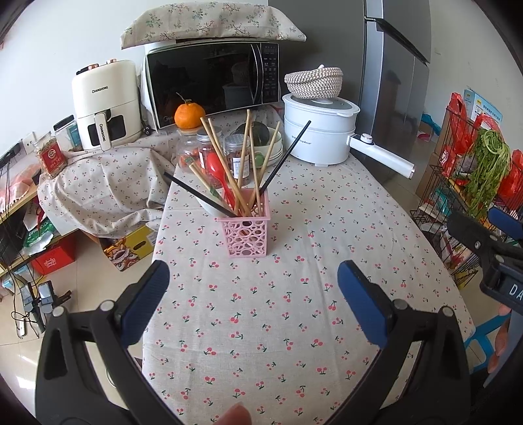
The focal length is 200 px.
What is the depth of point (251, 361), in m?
0.213
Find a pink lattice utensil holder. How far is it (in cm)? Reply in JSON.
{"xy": [245, 233], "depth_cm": 31.3}
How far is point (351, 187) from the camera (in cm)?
49.4
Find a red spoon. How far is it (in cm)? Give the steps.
Location: (215, 165)
Endpoints: (208, 153), (233, 208)
Size in pixels = √((233 - 208)² + (208 - 153)²) = 60 px
Real size ≈ 10.1 cm
Depth = focal length · real size / size in pixels = 200 · 10.1 / 60 = 33.7 cm
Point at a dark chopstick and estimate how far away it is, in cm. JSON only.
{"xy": [215, 205], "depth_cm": 25.3}
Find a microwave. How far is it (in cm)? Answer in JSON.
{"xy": [222, 76], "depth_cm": 53.7}
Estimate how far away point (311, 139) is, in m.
0.511
